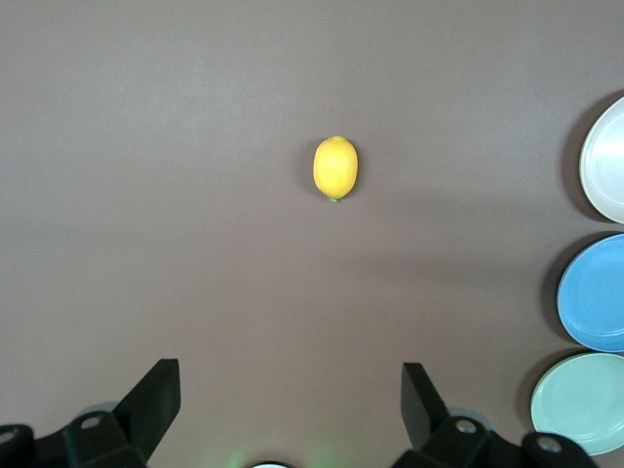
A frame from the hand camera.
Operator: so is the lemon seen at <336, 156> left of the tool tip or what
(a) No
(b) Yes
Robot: (a) No
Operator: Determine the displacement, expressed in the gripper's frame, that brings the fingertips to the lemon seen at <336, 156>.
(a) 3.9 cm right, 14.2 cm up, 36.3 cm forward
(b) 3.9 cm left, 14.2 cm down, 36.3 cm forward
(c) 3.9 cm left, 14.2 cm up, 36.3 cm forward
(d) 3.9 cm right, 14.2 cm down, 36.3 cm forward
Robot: (a) 3.9 cm right, 14.2 cm up, 36.3 cm forward
